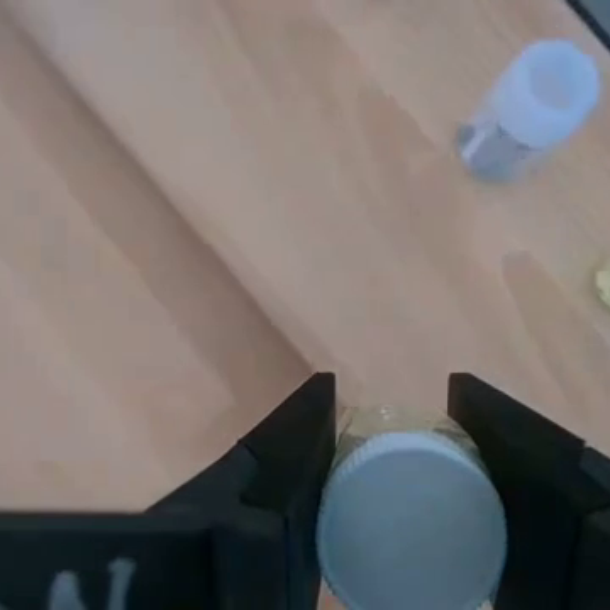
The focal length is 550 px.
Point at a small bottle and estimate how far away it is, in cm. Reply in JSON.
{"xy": [539, 102], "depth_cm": 18.8}
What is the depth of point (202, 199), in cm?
23.6
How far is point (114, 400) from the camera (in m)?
0.27
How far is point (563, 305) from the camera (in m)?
0.24
